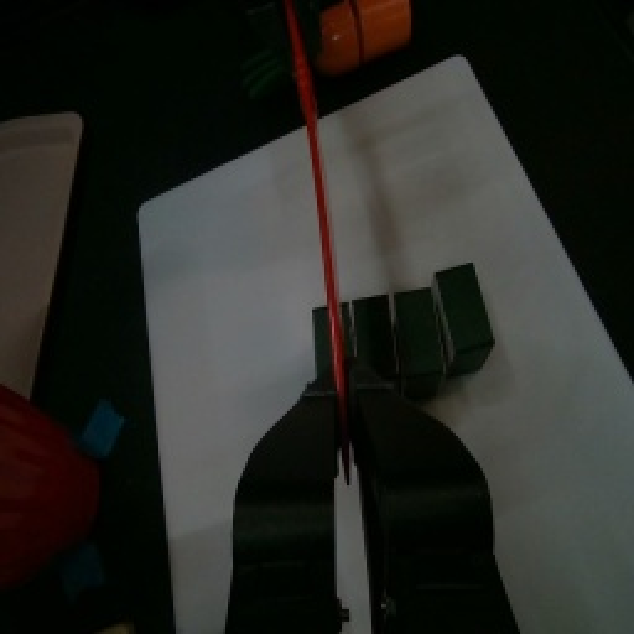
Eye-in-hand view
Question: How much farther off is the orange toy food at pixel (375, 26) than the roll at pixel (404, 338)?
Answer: About 7.2 centimetres further away.

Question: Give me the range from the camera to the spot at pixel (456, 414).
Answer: The spot at pixel (456, 414) sits about 20.6 centimetres away.

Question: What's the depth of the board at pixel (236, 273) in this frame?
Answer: About 25.3 centimetres.

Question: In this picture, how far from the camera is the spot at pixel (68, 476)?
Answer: Somewhere near 19.9 centimetres.

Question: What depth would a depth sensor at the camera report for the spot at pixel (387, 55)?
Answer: Its depth is about 28.6 centimetres.

